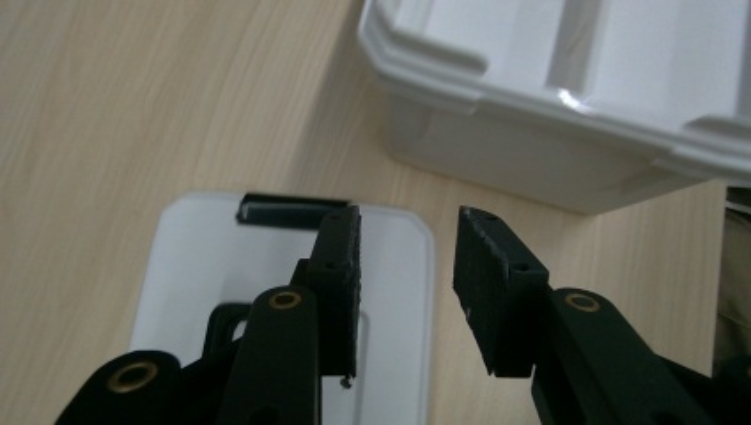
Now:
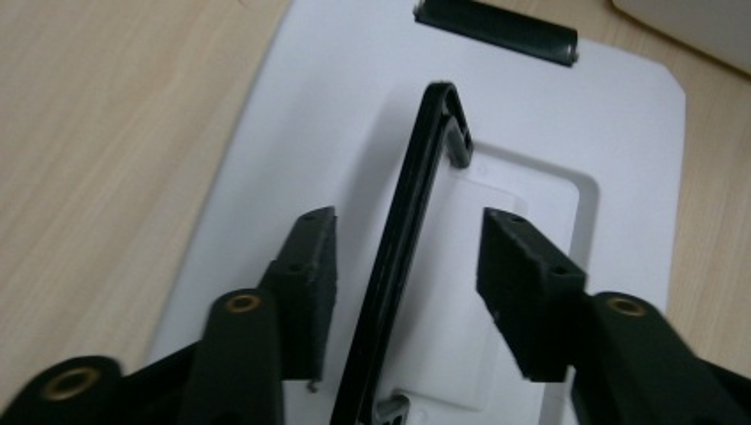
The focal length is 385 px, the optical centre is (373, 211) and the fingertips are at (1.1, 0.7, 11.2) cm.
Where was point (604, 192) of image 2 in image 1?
[372, 320]
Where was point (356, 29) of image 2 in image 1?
[201, 239]
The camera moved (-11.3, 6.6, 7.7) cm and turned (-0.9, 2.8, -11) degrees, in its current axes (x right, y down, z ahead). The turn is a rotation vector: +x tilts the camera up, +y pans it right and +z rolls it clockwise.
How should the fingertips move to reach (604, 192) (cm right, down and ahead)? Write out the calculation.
Match in image 1: (372, 320)
Lens distortion: small
With the camera's turn undone = (372, 320) rotated by (0.9, -2.8, 11) degrees = (333, 310)
Parallax in x = 333 - 604 = -271 px
Pixels from centre = 333 - 373 = -40 px
Depth = (focal length · move right - pixels from centre · move ahead) / parallax = (385 · (-11.3) - (-40) · 7.7) / (-271) = (-4350.5 - (-308)) / (-271) = -4042.5 / (-271) = 14.9 cm
Right of the camera = (x - centre x) · depth / focal length = (604 - 373) · 14.9 / 385 = 8.9 cm
Down from the camera = (y - centre y) · depth / focal length = (192 - 211) · 14.9 / 385 = -0.7 cm
From the fingertips = (right, down, depth) - fingertips = (8.9, -0.7, 14.9) - (1.1, 0.7, 11.2) = (7.8, -1.4, 3.7) cm
Between the fingers? no
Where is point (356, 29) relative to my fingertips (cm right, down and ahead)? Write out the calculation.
Match in image 1: (201, 239)
Lens distortion: small
With the camera's turn undone = (201, 239) rotated by (0.9, -2.8, 11) degrees = (176, 198)
Parallax in x = 176 - 356 = -180 px
Pixels from centre = 176 - 373 = -197 px
Depth = (focal length · move right - pixels from centre · move ahead) / parallax = (385 · (-11.3) - (-197) · 7.7) / (-180) = (-4350.5 - (-1516.9)) / (-180) = -2833.6 / (-180) = 15.7 cm
Right of the camera = (x - centre x) · depth / focal length = (356 - 373) · 15.7 / 385 = -0.7 cm
Down from the camera = (y - centre y) · depth / focal length = (29 - 211) · 15.7 / 385 = -7.4 cm
From the fingertips = (right, down, depth) - fingertips = (-0.7, -7.4, 15.7) - (1.1, 0.7, 11.2) = (-1.8, -8.1, 4.5) cm
Between the fingers? no
